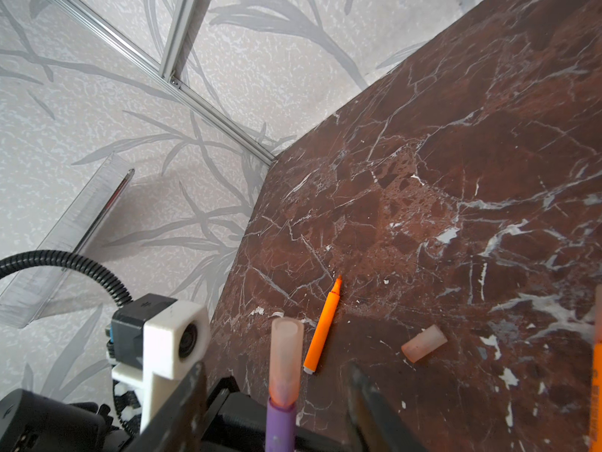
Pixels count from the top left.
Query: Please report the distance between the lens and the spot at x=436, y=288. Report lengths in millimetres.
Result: 266 mm or so.
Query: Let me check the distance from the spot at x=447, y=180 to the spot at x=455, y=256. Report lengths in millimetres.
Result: roughly 92 mm
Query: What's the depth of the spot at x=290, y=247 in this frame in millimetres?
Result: I'd estimate 505 mm.
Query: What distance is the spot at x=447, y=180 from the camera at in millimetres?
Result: The spot at x=447, y=180 sits about 315 mm away.
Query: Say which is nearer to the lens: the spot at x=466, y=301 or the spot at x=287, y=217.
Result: The spot at x=466, y=301, I think.
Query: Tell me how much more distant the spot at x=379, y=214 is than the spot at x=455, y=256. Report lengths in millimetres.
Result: By about 103 mm.
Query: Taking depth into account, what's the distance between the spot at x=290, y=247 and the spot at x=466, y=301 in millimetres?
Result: Estimated: 313 mm.
